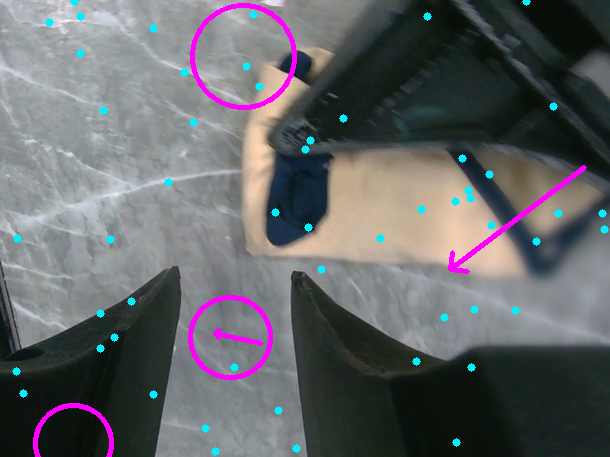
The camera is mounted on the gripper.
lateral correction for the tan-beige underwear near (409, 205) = Right.
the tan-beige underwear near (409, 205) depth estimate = 18.8 cm.
